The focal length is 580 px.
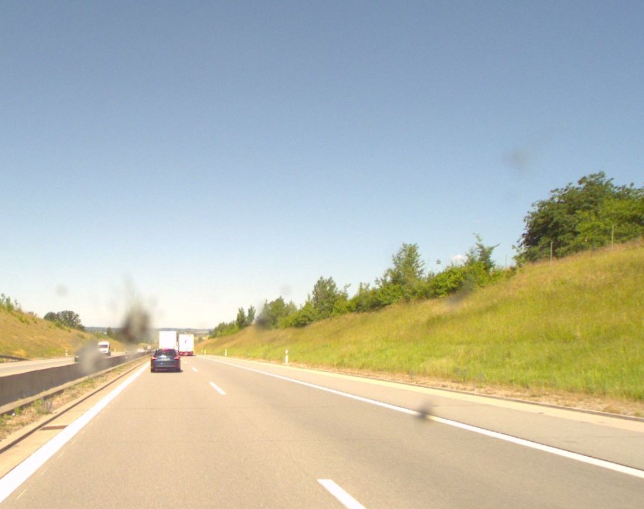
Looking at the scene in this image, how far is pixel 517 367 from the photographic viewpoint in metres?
21.9

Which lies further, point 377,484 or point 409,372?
point 409,372

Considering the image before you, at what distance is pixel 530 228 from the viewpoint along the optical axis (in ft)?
229

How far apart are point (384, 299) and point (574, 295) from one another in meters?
27.2

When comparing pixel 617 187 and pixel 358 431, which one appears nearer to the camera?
pixel 358 431

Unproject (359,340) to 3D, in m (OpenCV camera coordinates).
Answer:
(2.19, 5.78, 40.58)

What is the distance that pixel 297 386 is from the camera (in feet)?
70.4

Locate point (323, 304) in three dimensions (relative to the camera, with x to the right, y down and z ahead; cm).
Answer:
(-38, 625, 7496)

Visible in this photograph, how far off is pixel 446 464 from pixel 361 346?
30883 millimetres

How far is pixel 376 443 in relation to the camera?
29.6 feet

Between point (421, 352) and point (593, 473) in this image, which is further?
point (421, 352)

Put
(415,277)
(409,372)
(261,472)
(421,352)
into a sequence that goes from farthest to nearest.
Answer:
(415,277), (421,352), (409,372), (261,472)

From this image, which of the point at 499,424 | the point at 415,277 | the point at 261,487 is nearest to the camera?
the point at 261,487

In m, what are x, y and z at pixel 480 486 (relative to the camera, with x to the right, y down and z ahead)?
(1.60, 2.44, 6.53)

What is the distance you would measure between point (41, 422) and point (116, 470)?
5048 mm

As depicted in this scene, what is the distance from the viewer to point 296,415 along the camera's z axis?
12.6 m

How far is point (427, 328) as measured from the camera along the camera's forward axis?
36118mm

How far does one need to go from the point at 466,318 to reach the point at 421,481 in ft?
89.0

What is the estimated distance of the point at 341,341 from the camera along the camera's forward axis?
47.8m

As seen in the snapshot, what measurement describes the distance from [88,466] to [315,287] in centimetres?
7248

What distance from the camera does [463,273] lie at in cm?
4371

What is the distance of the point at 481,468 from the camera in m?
7.50

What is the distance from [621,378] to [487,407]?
412cm
